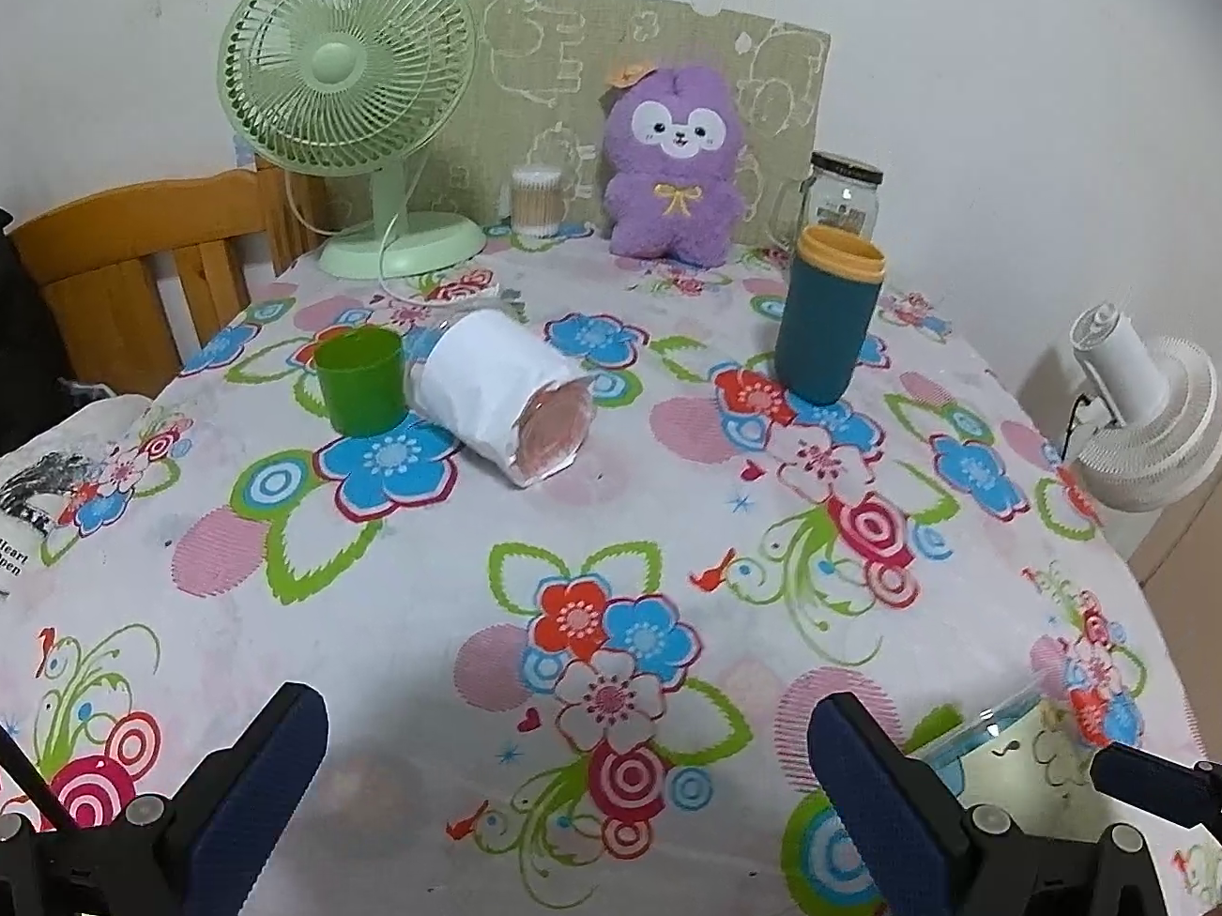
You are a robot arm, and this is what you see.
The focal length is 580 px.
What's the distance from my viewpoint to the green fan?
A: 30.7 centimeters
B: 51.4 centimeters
A: 30.7 centimeters

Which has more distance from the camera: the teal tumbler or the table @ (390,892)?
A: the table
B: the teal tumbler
B: the teal tumbler

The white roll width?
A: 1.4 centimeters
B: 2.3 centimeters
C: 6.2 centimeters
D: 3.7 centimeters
C: 6.2 centimeters

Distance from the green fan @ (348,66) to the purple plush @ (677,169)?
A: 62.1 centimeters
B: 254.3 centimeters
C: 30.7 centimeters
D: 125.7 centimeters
C: 30.7 centimeters

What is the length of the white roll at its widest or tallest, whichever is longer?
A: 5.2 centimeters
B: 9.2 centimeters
B: 9.2 centimeters

